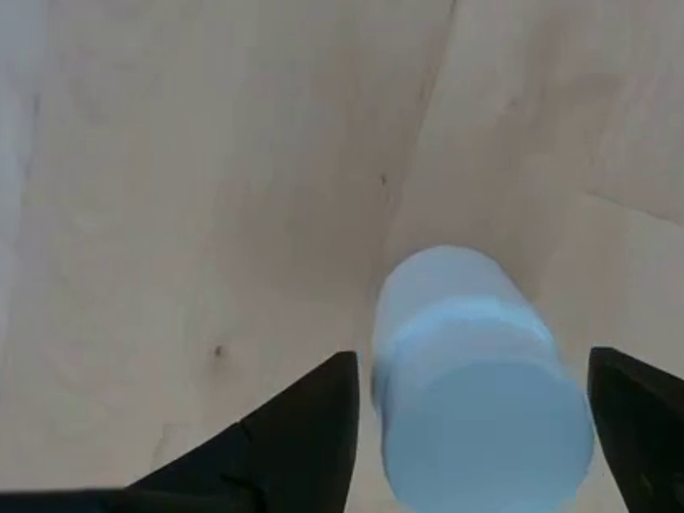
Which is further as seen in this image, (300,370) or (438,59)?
(300,370)

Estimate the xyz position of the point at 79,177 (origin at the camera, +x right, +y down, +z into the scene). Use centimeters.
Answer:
(-6.4, -1.9, 14.4)

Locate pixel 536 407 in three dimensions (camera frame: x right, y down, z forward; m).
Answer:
(0.030, 0.024, 0.080)

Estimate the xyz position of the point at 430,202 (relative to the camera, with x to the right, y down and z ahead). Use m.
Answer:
(0.023, -0.014, 0.139)

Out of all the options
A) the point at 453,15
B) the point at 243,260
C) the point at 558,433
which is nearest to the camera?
the point at 558,433

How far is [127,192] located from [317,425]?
9.2 centimetres

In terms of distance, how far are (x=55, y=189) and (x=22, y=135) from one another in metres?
0.014

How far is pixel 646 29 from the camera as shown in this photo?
0.404 ft

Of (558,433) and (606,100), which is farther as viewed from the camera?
(606,100)

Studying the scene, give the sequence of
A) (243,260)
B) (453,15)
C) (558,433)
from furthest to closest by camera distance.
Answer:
(243,260) > (453,15) > (558,433)

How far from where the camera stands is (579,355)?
0.488 ft

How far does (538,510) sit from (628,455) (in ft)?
0.058

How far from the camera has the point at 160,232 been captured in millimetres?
147

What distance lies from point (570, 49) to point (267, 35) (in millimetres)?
73

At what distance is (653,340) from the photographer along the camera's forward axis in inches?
5.76

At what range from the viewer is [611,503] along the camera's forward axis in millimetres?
164

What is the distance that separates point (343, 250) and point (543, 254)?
0.054 metres

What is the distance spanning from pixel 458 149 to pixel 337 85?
0.034 metres

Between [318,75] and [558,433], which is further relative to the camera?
[318,75]

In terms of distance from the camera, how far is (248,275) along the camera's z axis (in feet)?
0.487

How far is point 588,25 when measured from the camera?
0.124m

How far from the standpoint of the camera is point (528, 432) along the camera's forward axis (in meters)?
0.081

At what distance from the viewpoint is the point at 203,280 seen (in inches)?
5.90
